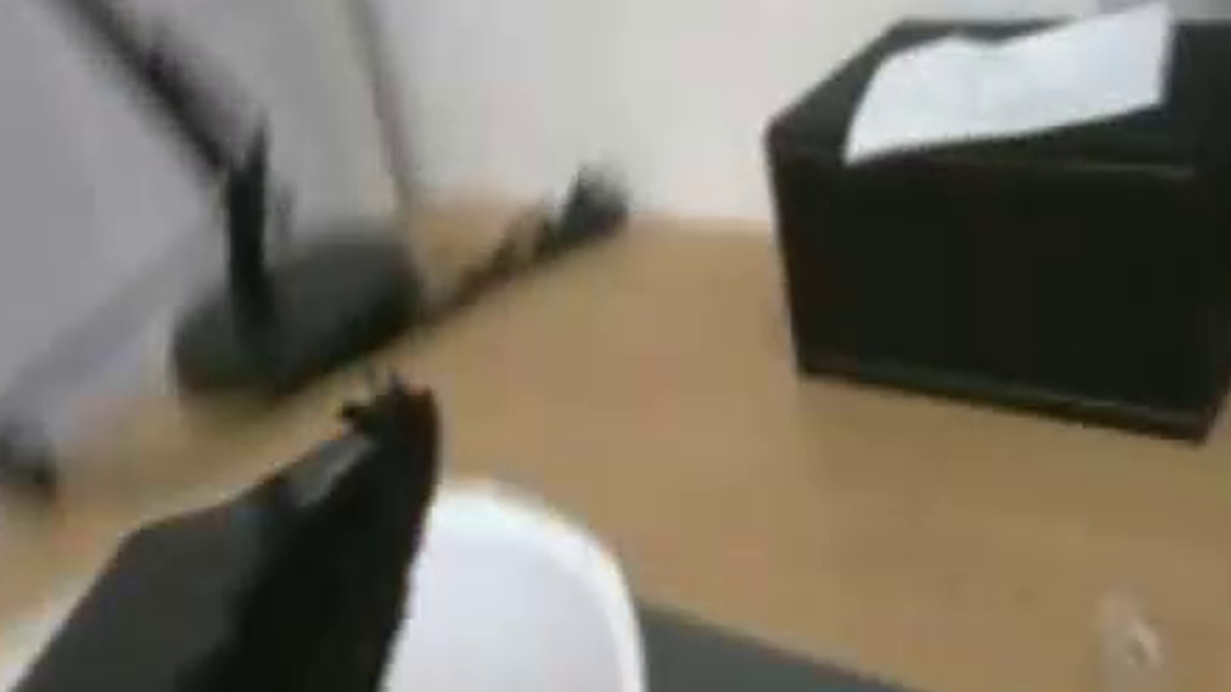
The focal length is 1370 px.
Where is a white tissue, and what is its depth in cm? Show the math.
Pixel: (940, 93)
Edge pixels: (859, 107), (1166, 57)
Size in pixels = sqrt((1166 - 859)**2 + (107 - 57)**2) = 311 px
True size ~ 13.0 cm
Distance from the camera = focal length * true size / size in pixels = 1370 * 13.0 / 311 = 57.3 cm
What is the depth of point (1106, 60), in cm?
56.7
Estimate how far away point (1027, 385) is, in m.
0.588
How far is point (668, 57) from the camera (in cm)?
82.4
